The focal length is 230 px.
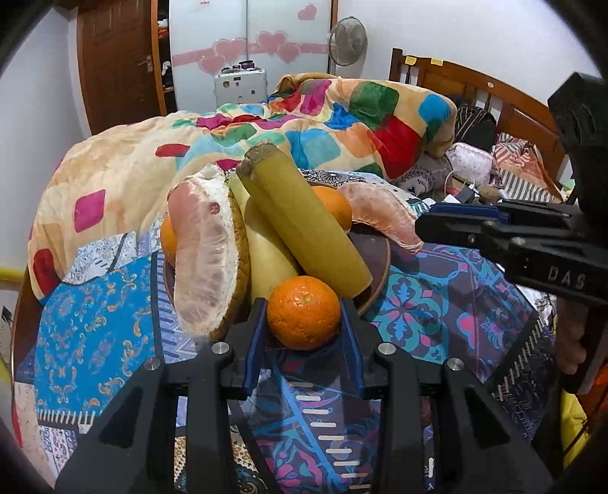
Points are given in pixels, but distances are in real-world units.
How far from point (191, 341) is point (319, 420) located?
0.104m

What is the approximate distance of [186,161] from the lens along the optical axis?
36.4cm

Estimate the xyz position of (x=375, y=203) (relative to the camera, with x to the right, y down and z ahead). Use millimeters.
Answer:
(63, -37, 198)

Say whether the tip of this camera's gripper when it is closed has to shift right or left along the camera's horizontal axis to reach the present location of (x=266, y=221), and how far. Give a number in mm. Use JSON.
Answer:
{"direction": "left", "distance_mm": 24}

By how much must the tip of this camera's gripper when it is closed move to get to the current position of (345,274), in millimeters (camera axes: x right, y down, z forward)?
(25, -17, 9)

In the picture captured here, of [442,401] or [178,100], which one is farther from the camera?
[178,100]

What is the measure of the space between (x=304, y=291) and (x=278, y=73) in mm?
2088

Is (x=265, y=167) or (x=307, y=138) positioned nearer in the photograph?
(x=265, y=167)

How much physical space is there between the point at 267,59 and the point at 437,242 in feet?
6.755

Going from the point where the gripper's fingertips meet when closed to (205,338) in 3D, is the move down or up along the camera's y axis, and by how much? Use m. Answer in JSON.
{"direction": "down", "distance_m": 0.018}

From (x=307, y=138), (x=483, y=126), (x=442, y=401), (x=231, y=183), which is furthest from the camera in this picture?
(x=483, y=126)

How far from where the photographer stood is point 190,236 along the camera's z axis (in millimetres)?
131

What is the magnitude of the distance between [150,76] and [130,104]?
34.7 centimetres

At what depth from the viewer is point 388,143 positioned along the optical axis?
0.521 meters

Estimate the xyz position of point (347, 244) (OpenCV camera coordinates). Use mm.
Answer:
(26, 0, 143)

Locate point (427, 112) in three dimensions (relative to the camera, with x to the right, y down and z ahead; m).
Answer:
(0.311, -0.335, 0.461)

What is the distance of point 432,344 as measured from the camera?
14.3cm

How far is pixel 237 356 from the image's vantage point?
0.075 meters

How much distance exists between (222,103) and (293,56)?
81.1 cm

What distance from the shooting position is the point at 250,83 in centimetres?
126.4

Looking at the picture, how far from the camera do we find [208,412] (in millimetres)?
47

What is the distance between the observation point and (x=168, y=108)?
140.8 cm

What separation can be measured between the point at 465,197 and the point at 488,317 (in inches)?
21.33

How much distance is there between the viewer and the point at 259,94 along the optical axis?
52.77 inches

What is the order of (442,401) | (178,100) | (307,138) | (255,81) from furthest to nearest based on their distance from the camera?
1. (178,100)
2. (255,81)
3. (307,138)
4. (442,401)

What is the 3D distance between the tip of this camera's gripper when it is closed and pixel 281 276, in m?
0.023

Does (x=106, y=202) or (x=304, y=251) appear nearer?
(x=304, y=251)
